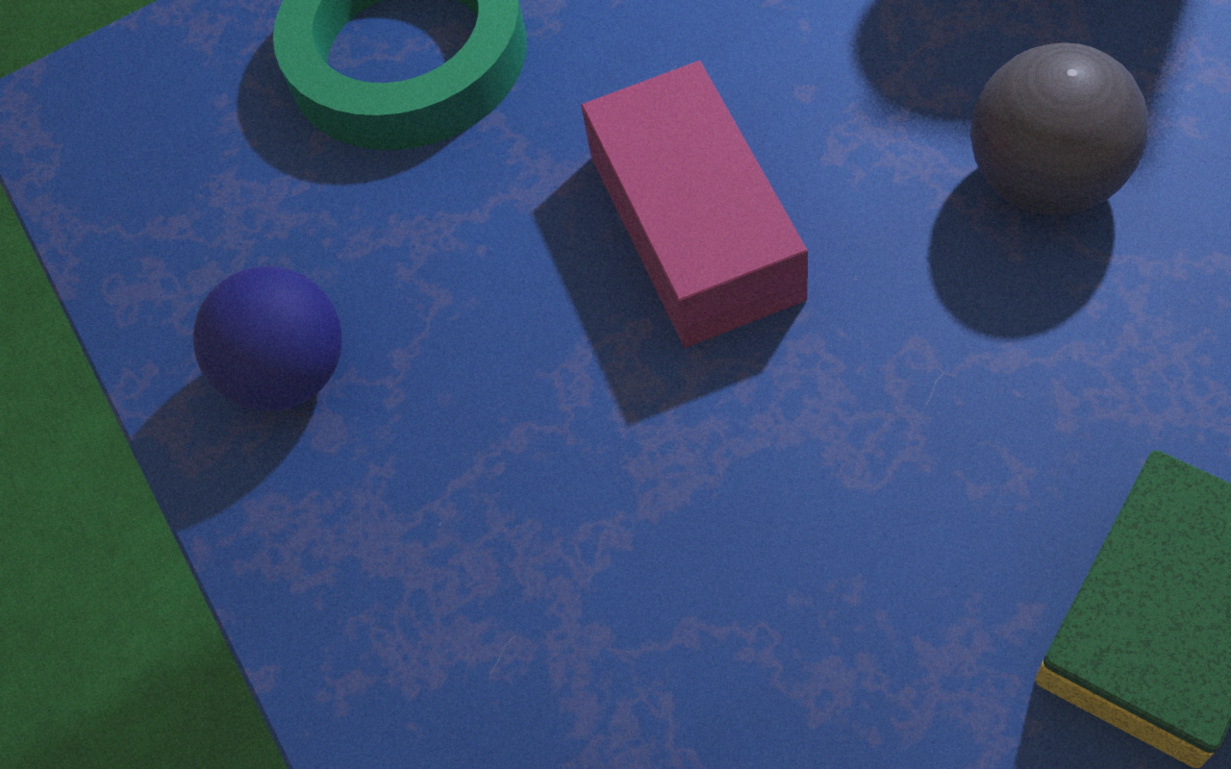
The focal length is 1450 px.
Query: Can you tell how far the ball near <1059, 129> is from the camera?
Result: about 0.540 m
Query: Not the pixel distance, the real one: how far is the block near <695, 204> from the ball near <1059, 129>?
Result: about 0.139 m
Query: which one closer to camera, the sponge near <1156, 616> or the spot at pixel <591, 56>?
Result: the sponge near <1156, 616>
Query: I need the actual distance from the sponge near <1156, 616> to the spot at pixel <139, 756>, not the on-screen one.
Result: about 1.036 m
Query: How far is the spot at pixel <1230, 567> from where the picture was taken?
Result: about 0.486 m
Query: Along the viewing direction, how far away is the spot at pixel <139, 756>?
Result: about 1.287 m
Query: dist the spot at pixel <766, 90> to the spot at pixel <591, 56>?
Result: about 0.082 m
